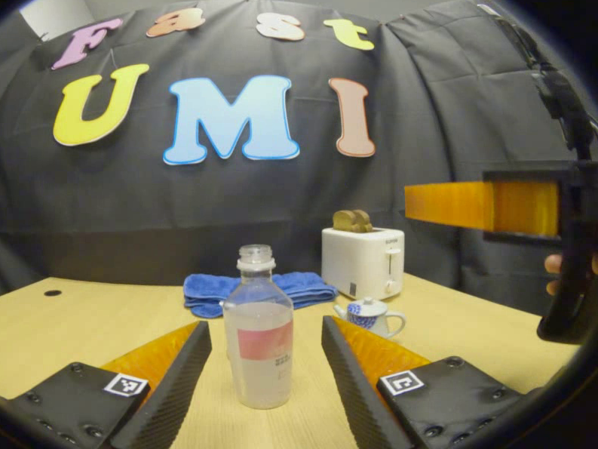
[request] Depth to the point at (174, 63), please.
[a] 55 cm [b] 103 cm
[reply] a
[request] How far is the point at (220, 78) from me, looking through this camera?
[a] 106 cm [b] 187 cm [c] 60 cm [d] 34 cm
[reply] c
[request] am i right that the point at (321, 360) is further from camera than the point at (174, 238)
[a] No [b] Yes
[reply] a
